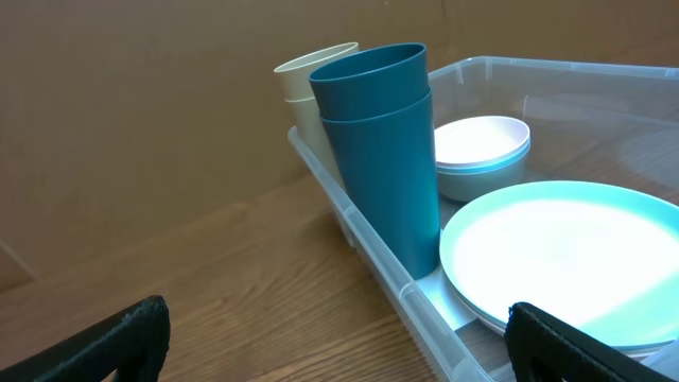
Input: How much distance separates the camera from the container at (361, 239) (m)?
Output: 0.203 meters
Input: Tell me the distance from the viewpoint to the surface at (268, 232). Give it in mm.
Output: 492 millimeters
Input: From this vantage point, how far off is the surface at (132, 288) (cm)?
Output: 47.3 centimeters
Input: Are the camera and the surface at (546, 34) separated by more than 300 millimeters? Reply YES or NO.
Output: YES
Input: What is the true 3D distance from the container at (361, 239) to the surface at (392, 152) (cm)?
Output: 7.5 centimeters
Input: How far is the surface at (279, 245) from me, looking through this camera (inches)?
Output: 17.9 inches
